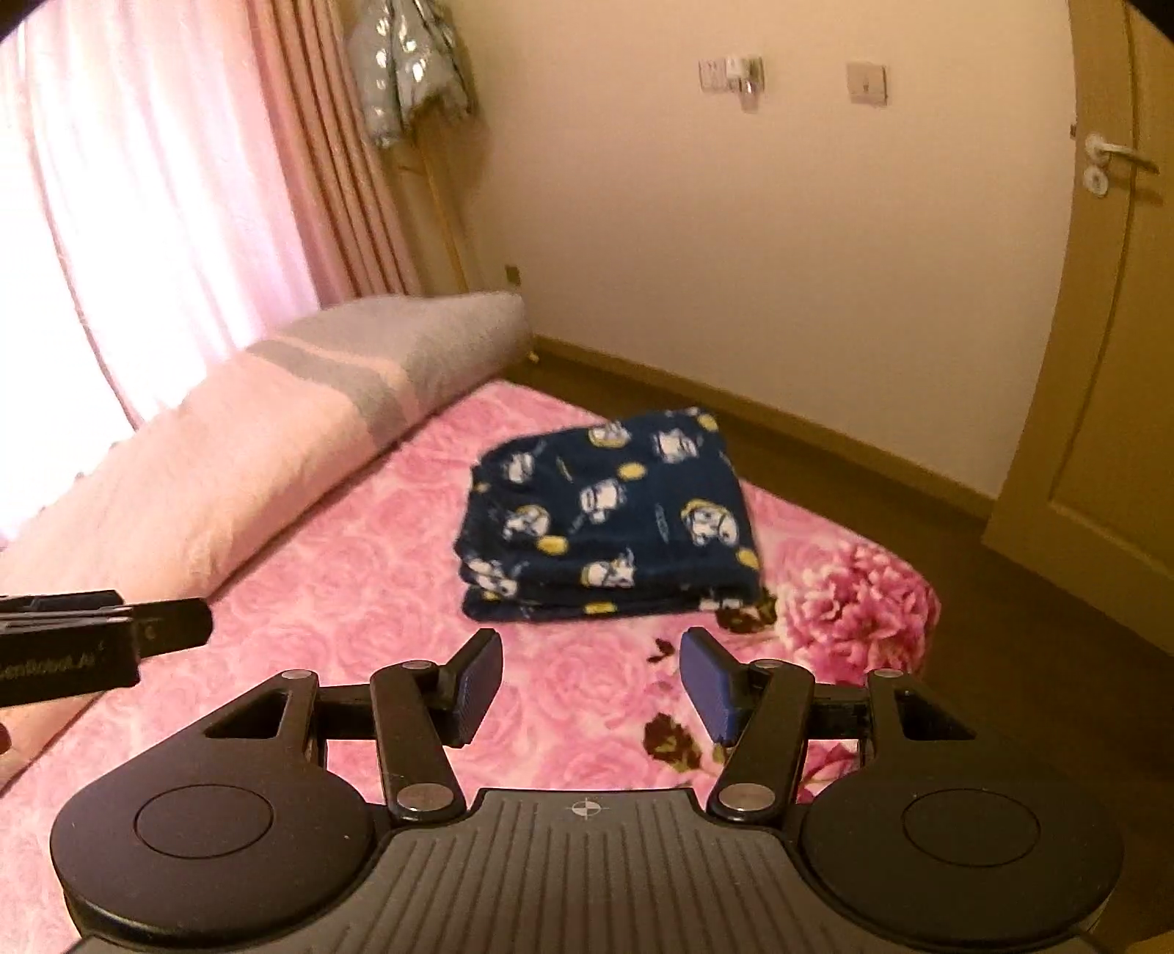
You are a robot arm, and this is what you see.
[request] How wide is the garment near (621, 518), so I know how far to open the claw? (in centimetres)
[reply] approx. 30.0 cm
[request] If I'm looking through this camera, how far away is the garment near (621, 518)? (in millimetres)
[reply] approx. 561 mm
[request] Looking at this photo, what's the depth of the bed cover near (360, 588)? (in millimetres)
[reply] approx. 632 mm
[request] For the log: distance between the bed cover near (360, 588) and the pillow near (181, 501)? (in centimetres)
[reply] approx. 34.1 cm
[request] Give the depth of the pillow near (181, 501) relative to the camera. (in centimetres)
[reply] approx. 65.8 cm
